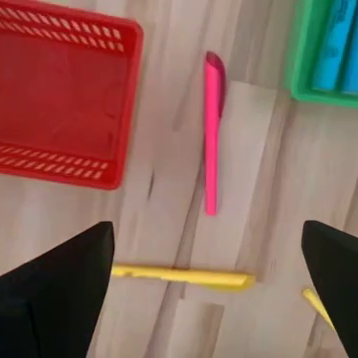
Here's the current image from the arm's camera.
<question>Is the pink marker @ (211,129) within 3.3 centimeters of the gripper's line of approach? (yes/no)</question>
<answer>Yes</answer>
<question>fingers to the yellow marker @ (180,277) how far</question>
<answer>~19.8 centimeters</answer>
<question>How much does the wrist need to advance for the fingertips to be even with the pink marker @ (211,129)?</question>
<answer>~17.2 centimeters</answer>
